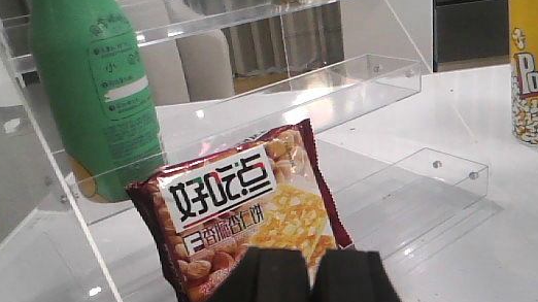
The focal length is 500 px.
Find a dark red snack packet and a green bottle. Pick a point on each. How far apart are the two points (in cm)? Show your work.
Dark red snack packet: pixel (259, 193), depth ≈ 35.6 cm
Green bottle: pixel (82, 39), depth ≈ 31.1 cm
Offset in the image plane ≈ 14.0 cm
Depth offset = 35.6 − 31.1 = 4.5 cm
Total distance = √(offset in the image plane² + depth offset²) = √(14.0² + 4.5²) = 14.7 cm
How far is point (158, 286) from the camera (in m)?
0.431
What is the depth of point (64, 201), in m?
0.339
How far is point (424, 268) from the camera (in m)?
0.409
